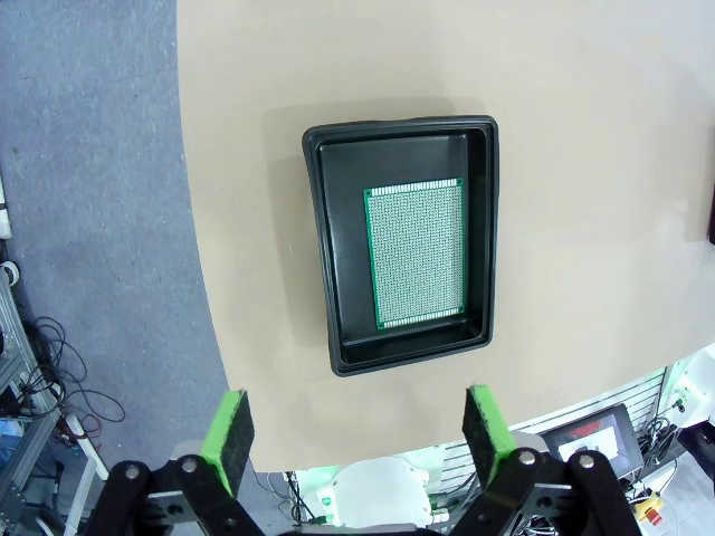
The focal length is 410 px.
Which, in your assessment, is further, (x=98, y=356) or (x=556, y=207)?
(x=98, y=356)

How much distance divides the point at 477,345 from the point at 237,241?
0.216 metres

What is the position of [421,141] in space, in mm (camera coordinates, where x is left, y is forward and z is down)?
(-48, 286, -98)

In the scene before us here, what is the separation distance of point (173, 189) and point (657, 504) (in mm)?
1749

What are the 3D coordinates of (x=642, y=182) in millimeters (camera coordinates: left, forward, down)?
(-303, 344, -96)

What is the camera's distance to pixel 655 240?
375 mm

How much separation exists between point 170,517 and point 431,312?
283 millimetres

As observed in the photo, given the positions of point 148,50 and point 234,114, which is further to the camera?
point 148,50

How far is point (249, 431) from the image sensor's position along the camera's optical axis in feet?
0.449

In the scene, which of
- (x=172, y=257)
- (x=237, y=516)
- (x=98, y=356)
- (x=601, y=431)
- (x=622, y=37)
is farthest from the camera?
(x=98, y=356)

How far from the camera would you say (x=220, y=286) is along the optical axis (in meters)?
0.303

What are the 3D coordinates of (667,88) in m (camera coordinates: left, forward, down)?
(-0.338, 0.309, -0.201)

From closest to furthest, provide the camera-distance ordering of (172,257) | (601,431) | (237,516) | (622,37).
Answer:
(237,516), (622,37), (601,431), (172,257)

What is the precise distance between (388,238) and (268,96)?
0.140 m

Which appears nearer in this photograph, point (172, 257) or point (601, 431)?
point (601, 431)

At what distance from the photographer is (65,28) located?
80.6 cm

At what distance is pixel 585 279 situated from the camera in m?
0.371

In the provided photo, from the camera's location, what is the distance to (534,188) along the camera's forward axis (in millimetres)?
322

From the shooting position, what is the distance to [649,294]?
1.325 ft

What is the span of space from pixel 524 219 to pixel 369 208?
5.59 inches

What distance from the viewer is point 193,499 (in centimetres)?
8.4

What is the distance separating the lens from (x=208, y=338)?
4.125 ft

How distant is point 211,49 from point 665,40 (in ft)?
1.475
